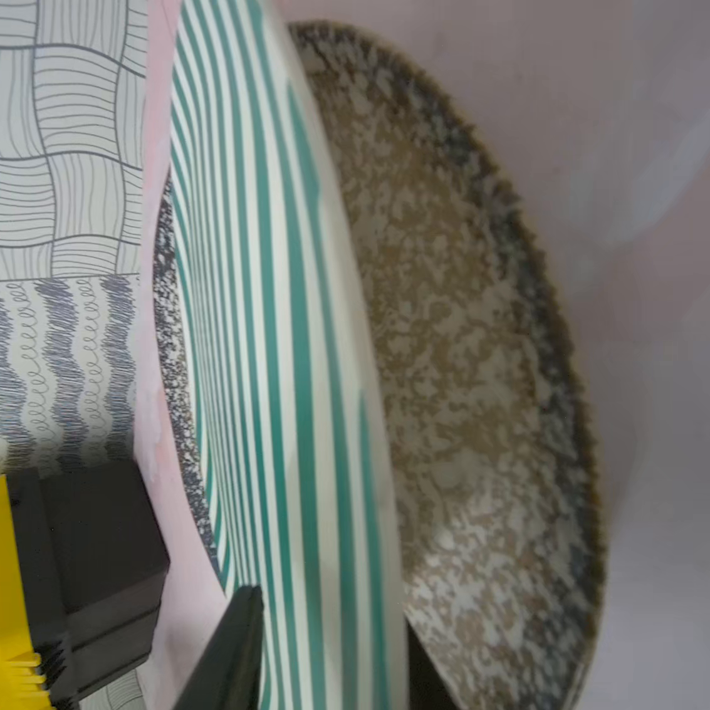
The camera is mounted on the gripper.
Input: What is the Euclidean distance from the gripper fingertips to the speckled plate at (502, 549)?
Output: Something like 5.2 cm.
